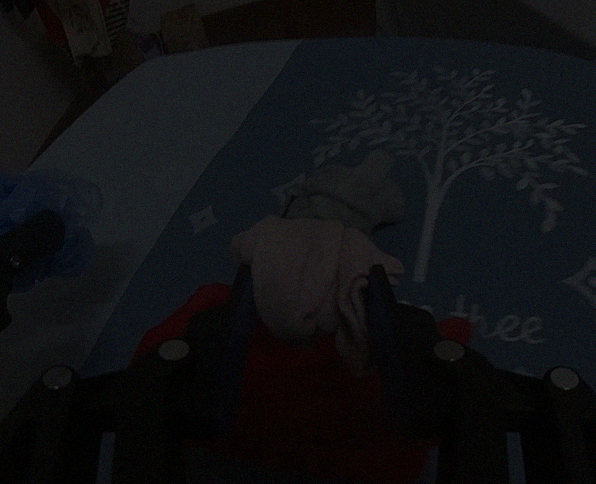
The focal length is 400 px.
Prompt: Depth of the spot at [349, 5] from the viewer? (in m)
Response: 1.811 metres

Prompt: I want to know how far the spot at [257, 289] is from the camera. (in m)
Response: 0.121 metres

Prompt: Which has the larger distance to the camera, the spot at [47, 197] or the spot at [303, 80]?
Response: the spot at [303, 80]

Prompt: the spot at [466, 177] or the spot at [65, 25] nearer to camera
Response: the spot at [466, 177]

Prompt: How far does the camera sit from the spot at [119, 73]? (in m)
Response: 1.448 metres

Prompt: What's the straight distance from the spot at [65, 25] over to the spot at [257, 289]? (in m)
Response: 1.398 metres

